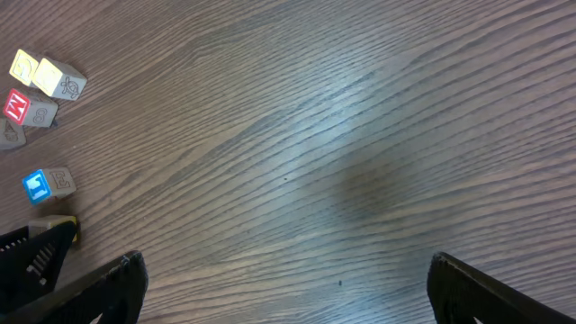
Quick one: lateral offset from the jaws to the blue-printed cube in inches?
left 10.0

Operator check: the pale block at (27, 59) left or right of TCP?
left

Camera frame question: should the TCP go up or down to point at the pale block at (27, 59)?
up

